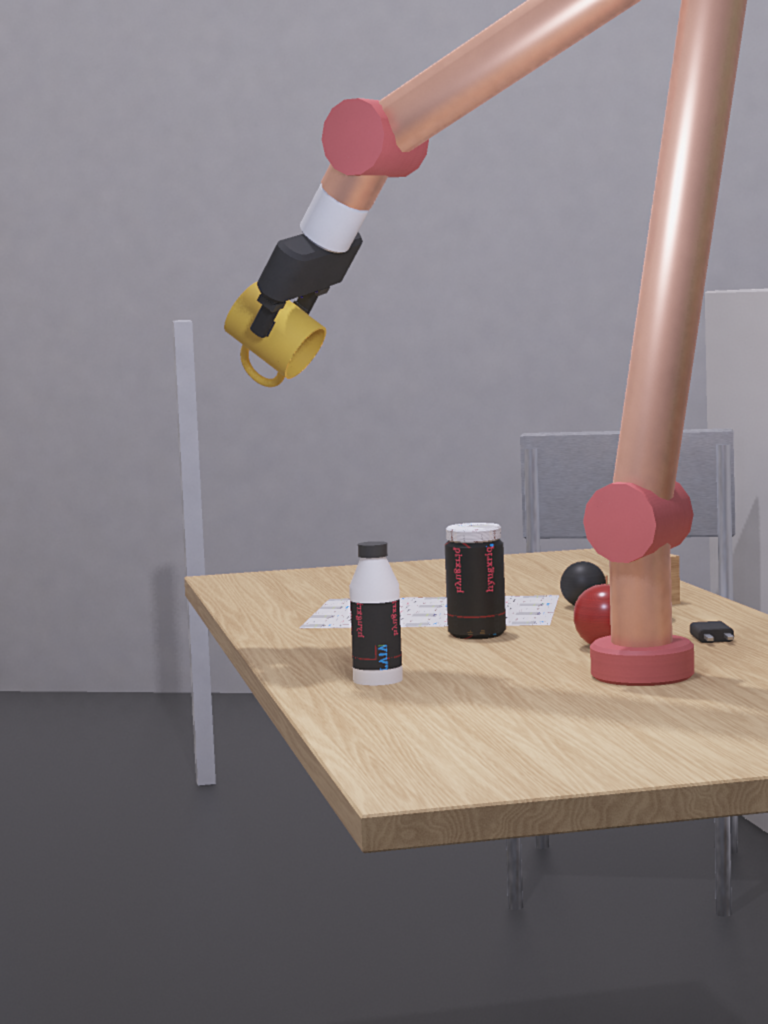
Prompt: I want to know how far the spot at pixel column 270, row 324 is from the camera. Round it.
Response: about 7ft

Prompt: does the ball at column 580, row 579 sit further than 10ft away from the lens
Response: no

Prompt: nearer the camera? the spot at pixel column 605, row 35 or the bottle at column 375, row 618
Response: the bottle at column 375, row 618

Prompt: Which one's nearer, the spot at pixel column 434, row 123 or the spot at pixel column 587, row 555?
Response: the spot at pixel column 434, row 123

Prompt: closer one? the mug at column 282, row 342 / the spot at pixel column 634, row 204
Response: the mug at column 282, row 342

Prompt: Distance of the jar at column 475, row 581 from the lens? Round it.
Response: about 7ft

Prompt: Estimate the distance from the camera to the spot at pixel column 159, row 58. Round it.
Response: about 17ft

